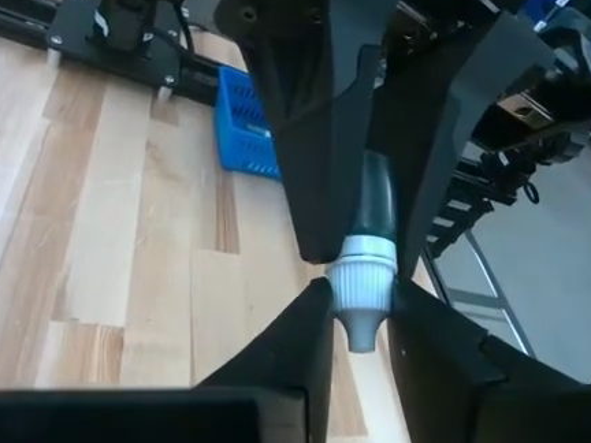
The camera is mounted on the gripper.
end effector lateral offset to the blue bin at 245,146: 8.8 centimeters to the left
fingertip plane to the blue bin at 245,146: 33.8 centimeters
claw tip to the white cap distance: 1.1 centimeters
